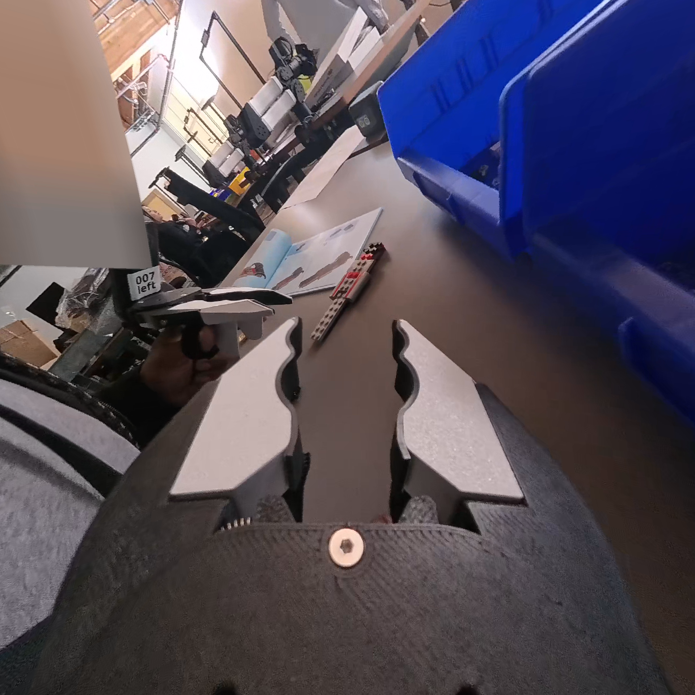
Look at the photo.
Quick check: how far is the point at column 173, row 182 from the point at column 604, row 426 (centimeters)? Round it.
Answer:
154 cm
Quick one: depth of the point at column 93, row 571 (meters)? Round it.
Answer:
0.05 m
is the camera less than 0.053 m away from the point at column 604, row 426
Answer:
no
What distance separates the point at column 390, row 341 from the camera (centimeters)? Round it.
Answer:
22 cm
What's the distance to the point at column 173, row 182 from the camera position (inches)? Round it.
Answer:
48 in
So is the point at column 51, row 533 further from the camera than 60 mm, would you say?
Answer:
yes
